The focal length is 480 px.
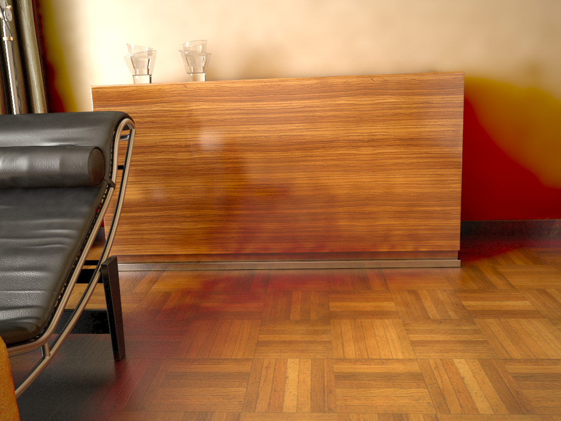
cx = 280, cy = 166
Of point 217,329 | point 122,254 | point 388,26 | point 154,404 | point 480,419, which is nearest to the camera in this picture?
point 480,419

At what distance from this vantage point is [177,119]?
221 centimetres

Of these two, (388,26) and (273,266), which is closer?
(273,266)

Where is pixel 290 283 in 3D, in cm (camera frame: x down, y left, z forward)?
(52, -4, 214)

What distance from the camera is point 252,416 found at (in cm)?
129

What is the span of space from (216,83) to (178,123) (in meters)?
0.26

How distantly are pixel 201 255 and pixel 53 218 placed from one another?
3.16 feet

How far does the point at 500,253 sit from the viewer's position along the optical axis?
7.91 ft

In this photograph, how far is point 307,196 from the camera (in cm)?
223

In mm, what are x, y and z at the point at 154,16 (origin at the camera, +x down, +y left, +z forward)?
(-798, 668, 2572)

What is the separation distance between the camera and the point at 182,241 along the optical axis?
2.31 metres

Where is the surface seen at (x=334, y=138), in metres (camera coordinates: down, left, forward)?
(-0.13, -0.24, 2.18)

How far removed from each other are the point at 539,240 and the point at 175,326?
195cm

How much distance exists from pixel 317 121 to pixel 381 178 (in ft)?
1.28

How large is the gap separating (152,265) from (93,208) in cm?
91

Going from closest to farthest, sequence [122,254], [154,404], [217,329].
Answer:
[154,404]
[217,329]
[122,254]

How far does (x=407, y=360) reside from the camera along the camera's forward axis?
1524 millimetres

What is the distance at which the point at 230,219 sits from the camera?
2278 mm

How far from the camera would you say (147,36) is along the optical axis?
2592 millimetres

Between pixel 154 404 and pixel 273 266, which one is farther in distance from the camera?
pixel 273 266

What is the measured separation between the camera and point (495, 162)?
2.59 m

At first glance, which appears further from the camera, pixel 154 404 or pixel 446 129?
pixel 446 129

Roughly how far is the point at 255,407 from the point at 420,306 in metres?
0.84
